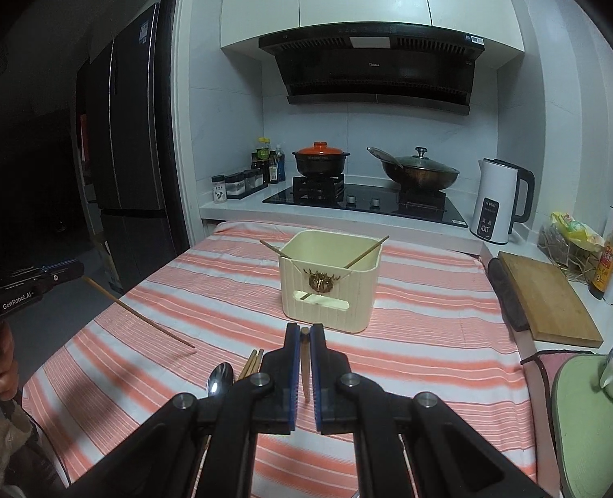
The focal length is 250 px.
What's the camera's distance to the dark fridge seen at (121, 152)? ~942 millimetres
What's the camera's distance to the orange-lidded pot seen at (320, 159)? ~951 millimetres
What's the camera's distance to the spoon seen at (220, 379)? ~298 millimetres
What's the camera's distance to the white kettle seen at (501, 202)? ~550 millimetres
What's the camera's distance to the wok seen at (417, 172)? ~778 millimetres
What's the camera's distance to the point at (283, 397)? ~68 millimetres
